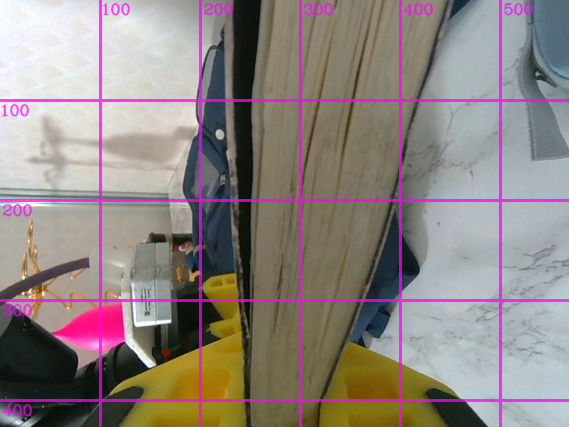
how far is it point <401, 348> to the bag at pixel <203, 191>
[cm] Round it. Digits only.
39

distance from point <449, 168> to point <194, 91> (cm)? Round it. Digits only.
54

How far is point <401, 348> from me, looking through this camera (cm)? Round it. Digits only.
30

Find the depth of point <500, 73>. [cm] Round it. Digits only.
23

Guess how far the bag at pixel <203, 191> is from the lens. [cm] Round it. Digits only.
57

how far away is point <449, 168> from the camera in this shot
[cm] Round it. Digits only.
26

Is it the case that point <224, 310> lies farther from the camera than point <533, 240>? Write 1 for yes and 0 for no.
1

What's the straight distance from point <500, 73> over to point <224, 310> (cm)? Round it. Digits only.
26

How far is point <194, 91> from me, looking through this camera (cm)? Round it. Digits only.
66

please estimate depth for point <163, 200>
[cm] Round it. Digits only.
102

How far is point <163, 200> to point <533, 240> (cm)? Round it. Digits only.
95

